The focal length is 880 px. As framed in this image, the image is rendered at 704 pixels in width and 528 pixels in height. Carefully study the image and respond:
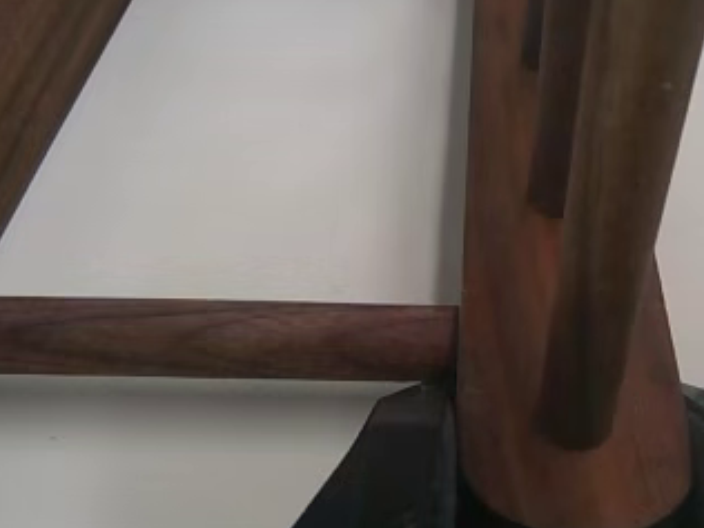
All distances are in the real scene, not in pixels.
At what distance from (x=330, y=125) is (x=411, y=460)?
0.337ft

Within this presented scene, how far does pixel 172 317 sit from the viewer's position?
0.10 meters

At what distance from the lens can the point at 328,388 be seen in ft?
0.36

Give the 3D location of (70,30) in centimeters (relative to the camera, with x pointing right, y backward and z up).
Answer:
(-5.2, -17.9, 4.3)

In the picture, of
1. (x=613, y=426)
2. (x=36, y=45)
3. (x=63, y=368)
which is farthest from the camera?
(x=36, y=45)

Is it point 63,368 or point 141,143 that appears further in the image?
point 141,143

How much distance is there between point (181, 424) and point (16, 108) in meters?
0.06

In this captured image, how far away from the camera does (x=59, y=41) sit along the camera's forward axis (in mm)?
175

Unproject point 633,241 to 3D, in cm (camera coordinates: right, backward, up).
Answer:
(2.1, -6.3, 0.2)

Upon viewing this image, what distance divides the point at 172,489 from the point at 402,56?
10.8cm

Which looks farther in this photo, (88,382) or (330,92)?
(330,92)

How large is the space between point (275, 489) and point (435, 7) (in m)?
0.13

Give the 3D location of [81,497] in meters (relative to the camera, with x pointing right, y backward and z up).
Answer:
(-0.033, -0.111, -0.029)

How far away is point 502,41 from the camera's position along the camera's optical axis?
0.13m

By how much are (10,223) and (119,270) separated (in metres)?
0.02

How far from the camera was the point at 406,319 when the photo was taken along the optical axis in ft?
0.33

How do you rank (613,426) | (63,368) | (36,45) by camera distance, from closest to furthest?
(613,426)
(63,368)
(36,45)

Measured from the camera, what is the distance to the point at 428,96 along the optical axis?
0.17m

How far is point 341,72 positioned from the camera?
0.601 feet

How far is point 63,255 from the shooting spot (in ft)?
0.49

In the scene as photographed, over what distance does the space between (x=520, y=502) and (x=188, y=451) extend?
0.176 feet

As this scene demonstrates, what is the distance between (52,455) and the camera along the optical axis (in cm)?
11.7

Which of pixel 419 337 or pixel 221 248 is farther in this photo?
pixel 221 248
